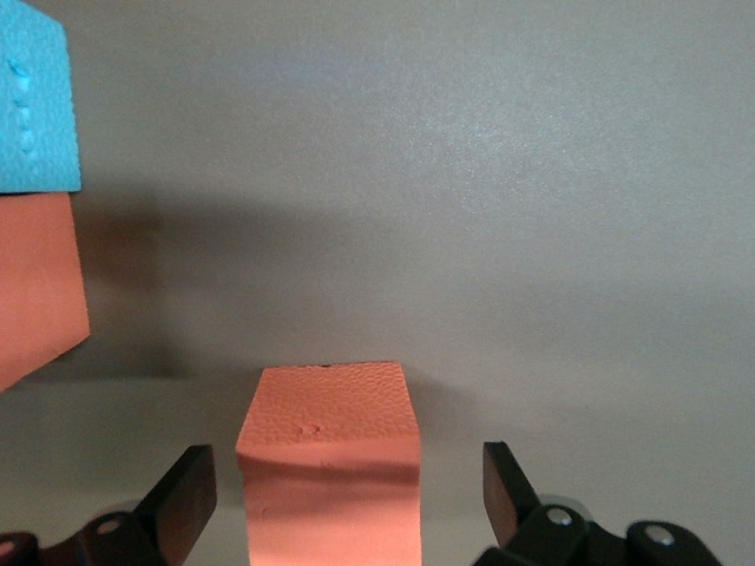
Question: Turning the picture a quarter turn counterclockwise, is the light-blue block near (38, 124) then above or below the orange block near (328, 445)?
Answer: Below

Question: If the picture loses rows of pixels from its top, does the light-blue block near (38, 124) outlast the orange block near (328, 445)?
Answer: No

Question: If this photo were flipped horizontally, which side would the light-blue block near (38, 124) be on, left or right?
Answer: Right

